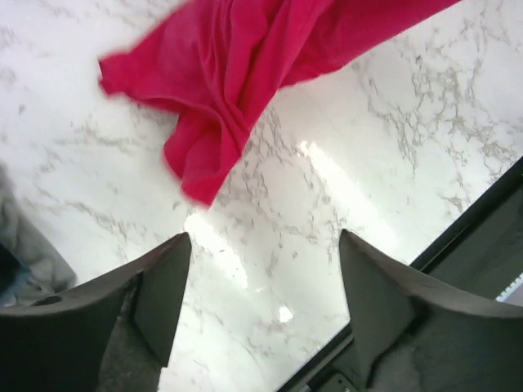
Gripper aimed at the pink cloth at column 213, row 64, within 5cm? Nope
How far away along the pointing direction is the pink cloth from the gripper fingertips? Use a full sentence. The forward distance from the fingertips along the gripper's axis to the pink cloth is 27.0cm.
